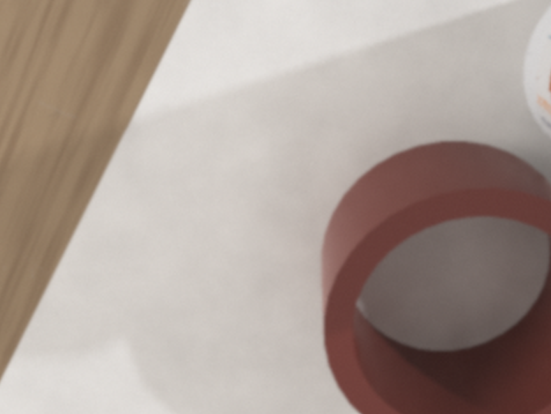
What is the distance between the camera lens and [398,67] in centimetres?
25.3

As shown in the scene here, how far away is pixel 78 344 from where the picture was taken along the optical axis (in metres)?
0.298

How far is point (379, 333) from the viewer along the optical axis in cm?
28.8

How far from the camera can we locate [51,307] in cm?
29.2

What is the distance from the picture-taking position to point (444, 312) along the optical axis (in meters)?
0.287

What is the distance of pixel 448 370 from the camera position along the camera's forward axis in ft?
0.919

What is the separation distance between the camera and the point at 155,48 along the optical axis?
25.4 cm

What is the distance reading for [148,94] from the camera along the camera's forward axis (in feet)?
0.852

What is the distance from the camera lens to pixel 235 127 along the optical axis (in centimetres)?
26.3
